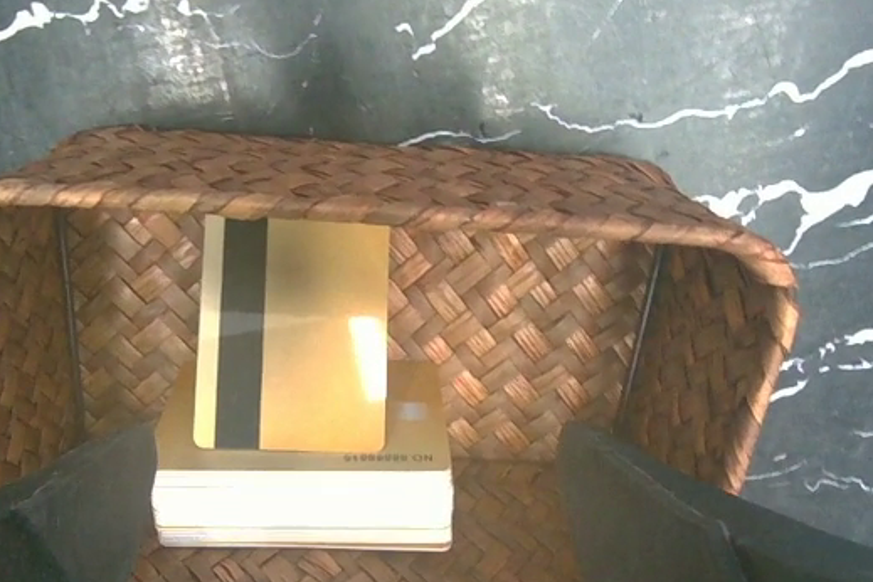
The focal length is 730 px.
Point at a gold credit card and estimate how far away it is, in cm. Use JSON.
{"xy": [290, 392], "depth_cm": 20.6}
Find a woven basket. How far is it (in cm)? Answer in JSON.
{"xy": [596, 308], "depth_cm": 23.6}
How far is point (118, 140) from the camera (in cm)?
20.1
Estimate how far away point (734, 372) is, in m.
0.174
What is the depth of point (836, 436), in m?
0.258
